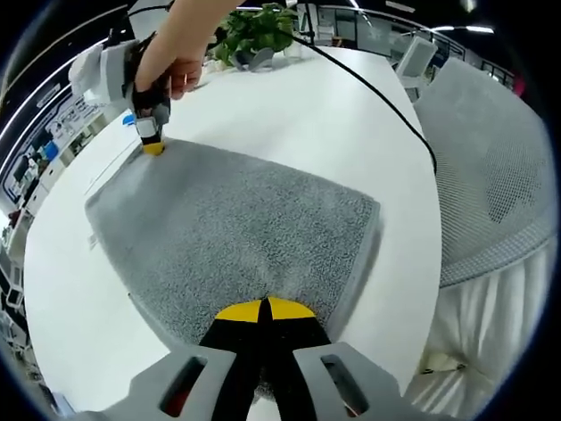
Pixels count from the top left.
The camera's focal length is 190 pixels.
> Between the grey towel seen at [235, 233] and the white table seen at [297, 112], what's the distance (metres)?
Roughly 0.239 m.
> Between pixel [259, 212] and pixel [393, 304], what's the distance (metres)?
Roughly 0.130 m.
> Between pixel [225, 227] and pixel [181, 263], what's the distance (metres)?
Roughly 0.045 m.
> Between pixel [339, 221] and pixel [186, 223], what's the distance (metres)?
Roughly 0.125 m.
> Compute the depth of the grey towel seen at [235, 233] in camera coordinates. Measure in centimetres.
Roughly 13.9 cm.
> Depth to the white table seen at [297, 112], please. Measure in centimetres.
Roughly 28.4 cm.
